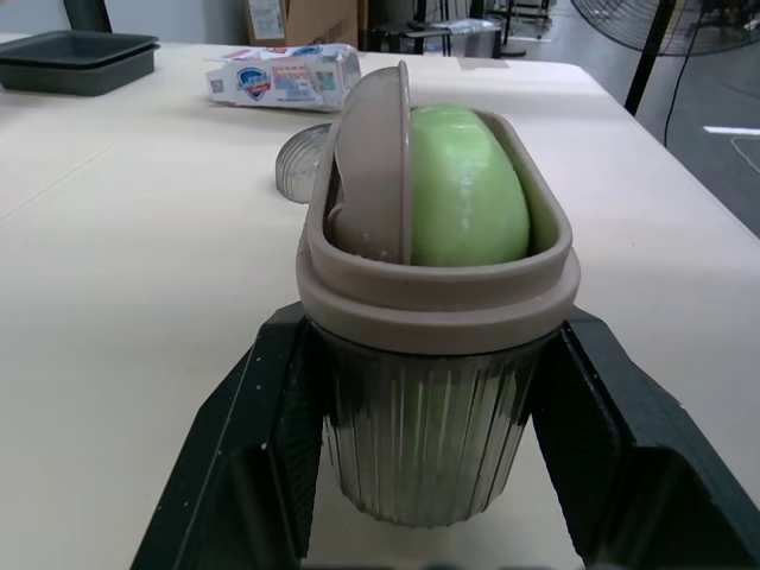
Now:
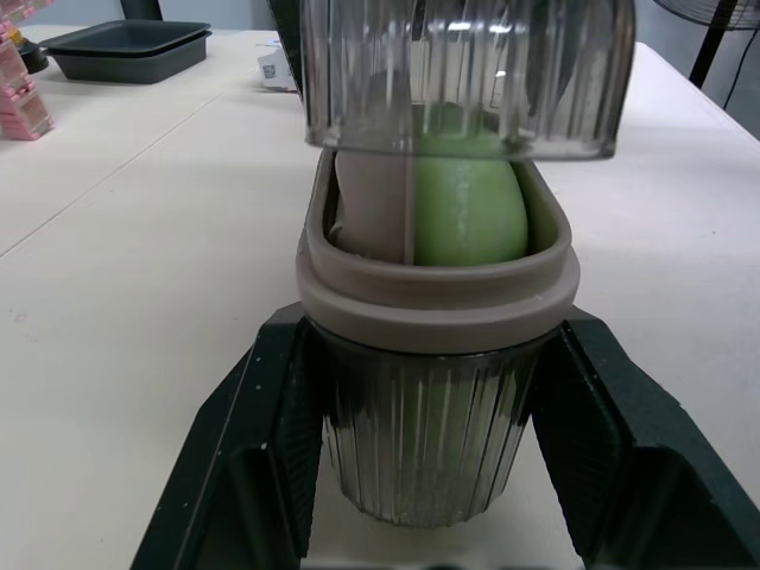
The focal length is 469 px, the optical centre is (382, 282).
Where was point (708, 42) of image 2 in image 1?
[642, 68]
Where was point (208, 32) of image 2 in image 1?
[156, 45]
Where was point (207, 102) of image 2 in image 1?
[154, 115]
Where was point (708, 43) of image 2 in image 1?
[642, 69]
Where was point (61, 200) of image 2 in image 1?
out of view
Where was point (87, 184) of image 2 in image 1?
[25, 196]
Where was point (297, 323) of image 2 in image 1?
on the gripper
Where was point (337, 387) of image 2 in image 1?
on the gripper
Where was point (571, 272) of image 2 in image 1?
on the gripper
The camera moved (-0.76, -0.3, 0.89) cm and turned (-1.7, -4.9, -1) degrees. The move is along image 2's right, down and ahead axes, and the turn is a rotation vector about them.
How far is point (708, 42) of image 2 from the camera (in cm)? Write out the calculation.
Match in image 1: (642, 68)
Lens distortion: small
Without the rotation = (642, 68) rotated by (1.7, 4.9, 1) degrees = (706, 44)
Shift in x = 706 − 708 = -2 px, too small to triangulate
Depth ≈ 86.7 cm
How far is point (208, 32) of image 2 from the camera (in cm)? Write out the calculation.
Match in image 1: (156, 45)
Lens distortion: small
Without the rotation = (156, 45) rotated by (1.7, 4.9, 1) degrees = (205, 33)
Shift in x = 205 − 208 = -3 px, too small to triangulate
Depth ≈ 47.2 cm
